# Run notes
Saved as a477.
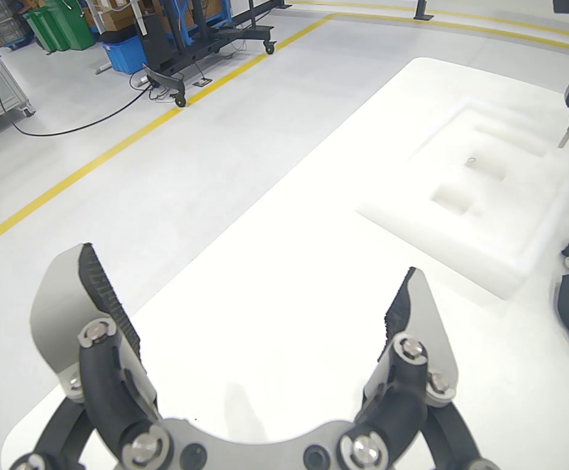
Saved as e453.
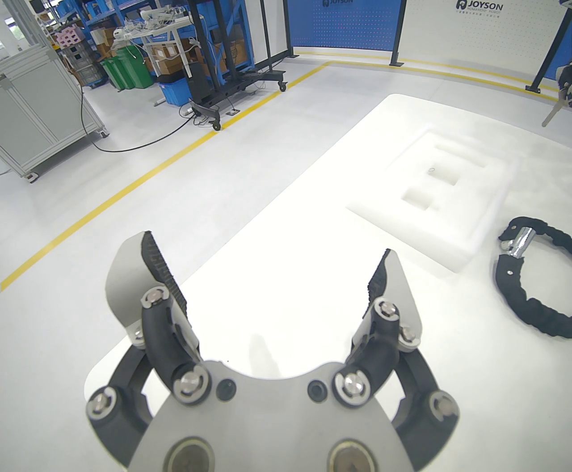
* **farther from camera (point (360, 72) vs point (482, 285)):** Point (360, 72)
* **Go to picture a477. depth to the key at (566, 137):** 0.42 m
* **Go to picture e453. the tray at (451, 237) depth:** 0.29 m
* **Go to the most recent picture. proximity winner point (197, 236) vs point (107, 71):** Point (197, 236)
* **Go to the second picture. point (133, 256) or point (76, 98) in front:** Point (133, 256)
